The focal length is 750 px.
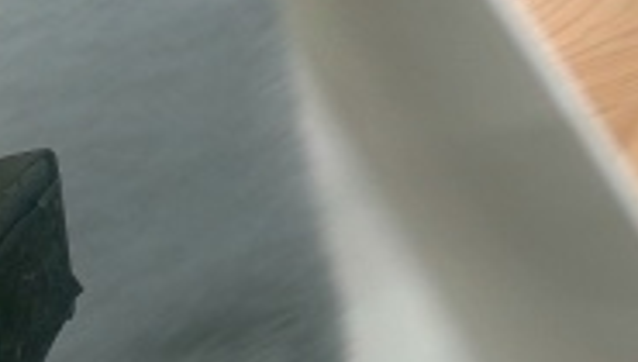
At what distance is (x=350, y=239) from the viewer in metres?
0.232

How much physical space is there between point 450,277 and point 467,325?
15mm

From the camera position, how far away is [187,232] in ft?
0.733

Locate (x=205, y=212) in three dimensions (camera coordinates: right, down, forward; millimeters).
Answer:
(-34, 9, 226)

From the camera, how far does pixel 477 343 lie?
0.224m

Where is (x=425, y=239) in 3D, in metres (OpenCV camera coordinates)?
(0.033, 0.018, 0.230)

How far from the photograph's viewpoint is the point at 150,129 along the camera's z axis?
231 mm

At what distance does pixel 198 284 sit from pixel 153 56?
0.243ft

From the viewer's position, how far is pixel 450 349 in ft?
0.740

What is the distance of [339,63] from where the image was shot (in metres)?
0.241

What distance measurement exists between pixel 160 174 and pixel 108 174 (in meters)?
0.015

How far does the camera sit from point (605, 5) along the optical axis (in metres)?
0.277

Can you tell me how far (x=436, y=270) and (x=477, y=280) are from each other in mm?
13

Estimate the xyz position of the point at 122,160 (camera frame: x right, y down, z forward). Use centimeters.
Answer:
(-5.9, -0.6, 22.7)

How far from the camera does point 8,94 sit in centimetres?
22.8

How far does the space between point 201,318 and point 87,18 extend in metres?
0.101

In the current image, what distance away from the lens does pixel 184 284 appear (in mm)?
219
